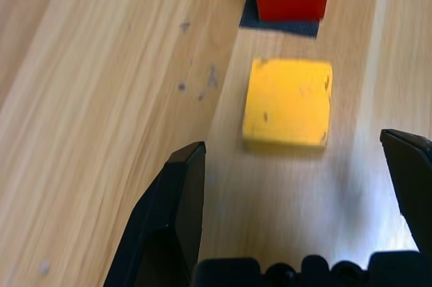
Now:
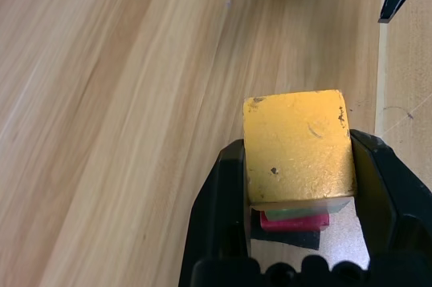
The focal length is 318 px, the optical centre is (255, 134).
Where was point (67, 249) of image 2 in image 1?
[46, 40]
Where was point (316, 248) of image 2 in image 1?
[314, 36]
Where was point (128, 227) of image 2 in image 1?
[112, 19]
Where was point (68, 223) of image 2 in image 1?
[47, 16]
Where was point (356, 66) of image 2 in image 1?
out of view
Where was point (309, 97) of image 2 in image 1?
moved
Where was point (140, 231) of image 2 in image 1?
[125, 22]
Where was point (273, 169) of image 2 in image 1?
moved
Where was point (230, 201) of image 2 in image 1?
on the gripper
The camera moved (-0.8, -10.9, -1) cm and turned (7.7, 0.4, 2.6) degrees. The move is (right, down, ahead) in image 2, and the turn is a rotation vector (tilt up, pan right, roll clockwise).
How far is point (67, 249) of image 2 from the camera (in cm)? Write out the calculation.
Same point in image 1: (46, 40)
Lens distortion: small
With the camera's turn undone = (46, 40) rotated by (-7.7, -0.4, -2.6) degrees = (46, 94)
Parallax in y = 94 - 249 = -155 px
Pixels from centre = 94 - 134 = -40 px
Depth = (focal length * move down - pixels from centre * move ahead) / parallax = (318 * (-10.9) - (-40) * (-1)) / (-155) = (-3466.2 - 40) / (-155) = -3506.2 / (-155) = 22.6 cm
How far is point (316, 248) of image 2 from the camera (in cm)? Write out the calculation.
Same point in image 1: (314, 36)
Lens distortion: small
With the camera's turn undone = (314, 36) rotated by (-7.7, -0.4, -2.6) degrees = (306, 79)
Parallax in y = 79 - 248 = -169 px
Pixels from centre = 79 - 134 = -55 px
Depth = (focal length * move down - pixels from centre * move ahead) / parallax = (318 * (-10.9) - (-55) * (-1)) / (-169) = (-3466.2 - 55) / (-169) = -3521.2 / (-169) = 20.8 cm
